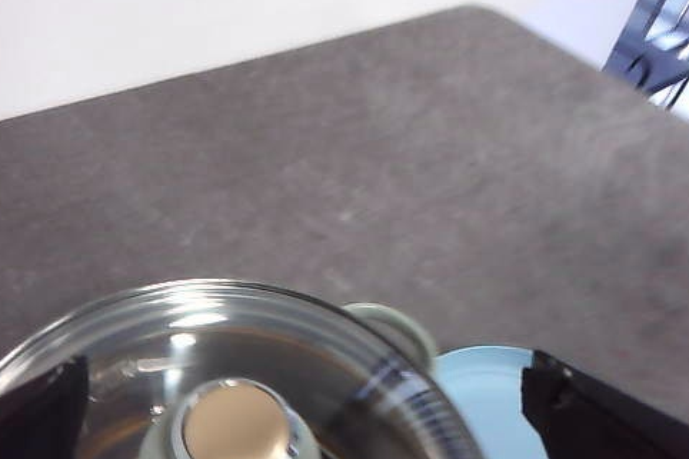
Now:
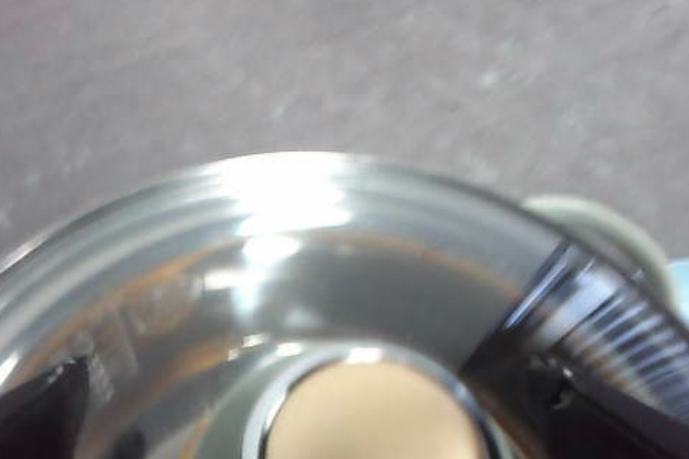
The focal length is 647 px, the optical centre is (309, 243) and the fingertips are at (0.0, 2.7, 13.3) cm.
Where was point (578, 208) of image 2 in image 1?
[384, 310]
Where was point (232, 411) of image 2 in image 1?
[163, 420]
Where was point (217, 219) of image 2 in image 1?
[149, 320]
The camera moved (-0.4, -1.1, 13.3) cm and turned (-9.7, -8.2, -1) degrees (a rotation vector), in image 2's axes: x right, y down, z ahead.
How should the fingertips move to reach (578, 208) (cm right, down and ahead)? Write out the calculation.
Match in image 1: (384, 310)
Lens distortion: small
With the camera's turn undone = (384, 310) rotated by (9.7, 8.2, 1) degrees = (480, 202)
Shift in x = 480 - 578 = -98 px
Pixels from centre = 480 - 309 = 171 px
Depth = (focal length * move right - pixels from centre * move ahead) / shift = (647 * (-0.4) - 171 * 13.3) / (-98) = (-258.8 - 2274.3) / (-98) = -2533.1 / (-98) = 25.8 cm
Right of the camera = (x - centre x) * depth / focal length = (578 - 309) * 25.8 / 647 = 10.7 cm
Down from the camera = (y - centre y) * depth / focal length = (208 - 243) * 25.8 / 647 = -1.4 cm
Offset = (right, down, depth) - fingertips = (10.7, -1.4, 25.8) - (0.0, 2.7, 13.3) = (10.7, -4.1, 12.5) cm
Would the fingertips close on that exact spot? no
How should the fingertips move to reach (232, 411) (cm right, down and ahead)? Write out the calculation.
Match in image 1: (163, 420)
Lens distortion: small
With the camera's turn undone = (163, 420) rotated by (9.7, 8.2, 1) degrees = (259, 302)
Shift in y = 302 - 411 = -109 px
Pixels from centre = 302 - 243 = 59 px
Depth = (focal length * move down - pixels from centre * move ahead) / shift = (647 * (-1.1) - 59 * 13.3) / (-109) = (-711.7 - 784.7) / (-109) = -1496.4 / (-109) = 13.7 cm
Right of the camera = (x - centre x) * depth / focal length = (232 - 309) * 13.7 / 647 = -1.6 cm
Down from the camera = (y - centre y) * depth / focal length = (411 - 243) * 13.7 / 647 = 3.6 cm
Offset = (right, down, depth) - fingertips = (-1.6, 3.6, 13.7) - (0.0, 2.7, 13.3) = (-1.6, 0.9, 0.4) cm
Would the fingertips close on that exact spot? yes
